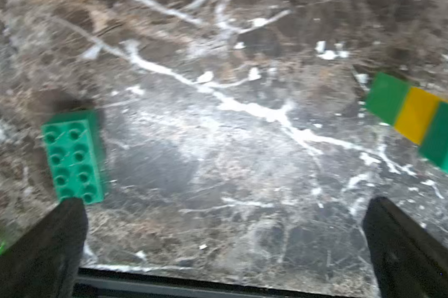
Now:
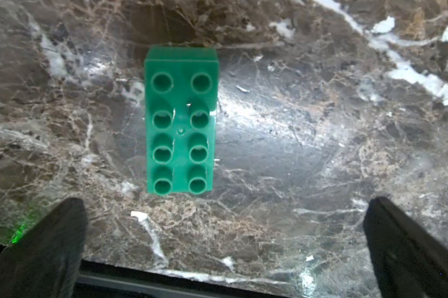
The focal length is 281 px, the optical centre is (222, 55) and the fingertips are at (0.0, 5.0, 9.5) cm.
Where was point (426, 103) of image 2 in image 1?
[254, 122]
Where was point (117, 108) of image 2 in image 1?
[40, 155]
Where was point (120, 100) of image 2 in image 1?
[41, 149]
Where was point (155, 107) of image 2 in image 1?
[51, 152]
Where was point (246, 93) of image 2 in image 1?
[123, 134]
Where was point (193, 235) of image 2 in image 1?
[110, 236]
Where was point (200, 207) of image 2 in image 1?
[110, 216]
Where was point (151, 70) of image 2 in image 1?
[45, 131]
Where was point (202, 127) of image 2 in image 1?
[82, 161]
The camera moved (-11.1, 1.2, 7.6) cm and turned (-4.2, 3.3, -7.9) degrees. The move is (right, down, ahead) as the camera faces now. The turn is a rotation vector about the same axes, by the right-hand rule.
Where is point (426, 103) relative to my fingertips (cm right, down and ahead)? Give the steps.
In image 1: (254, 122)
Lens distortion: small
Without the rotation = (254, 122) rotated by (4.2, -3.3, 7.9) degrees = (229, 103)
Shift in x = 229 - 426 = -197 px
Pixels from centre = 229 - 222 = 7 px
Depth = (focal length · move right - pixels from centre · move ahead) / shift = (281 · (-11.1) - 7 · 7.6) / (-197) = (-3119.1 - 53.2) / (-197) = -3172.3 / (-197) = 16.1 cm
Right of the camera ≈ 11.7 cm
Down from the camera ≈ 2.6 cm
Offset = (right, down, depth) - fingertips = (11.7, 2.6, 16.1) - (0.0, 5.0, 9.5) = (11.7, -2.4, 6.6) cm
Would closing now pinch that exact spot? no
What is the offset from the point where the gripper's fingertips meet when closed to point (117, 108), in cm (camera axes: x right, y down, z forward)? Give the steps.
In image 1: (40, 155)
Lens distortion: small
Without the rotation = (40, 155) rotated by (4.2, -3.3, 7.9) degrees = (9, 109)
Shift in x = 9 - 117 = -108 px
Pixels from centre = 9 - 222 = -213 px
Depth = (focal length · move right - pixels from centre · move ahead) / shift = (281 · (-11.1) - (-213) · 7.6) / (-108) = (-3119.1 - (-1618.8)) / (-108) = -1500.3 / (-108) = 13.9 cm
Right of the camera = (x - centre x) · depth / focal length = (117 - 222) · 13.9 / 281 = -5.2 cm
Down from the camera = (y - centre y) · depth / focal length = (108 - 55) · 13.9 / 281 = 2.6 cm
Offset = (right, down, depth) - fingertips = (-5.2, 2.6, 13.9) - (0.0, 5.0, 9.5) = (-5.2, -2.4, 4.4) cm
Would closing now pinch that exact spot? no
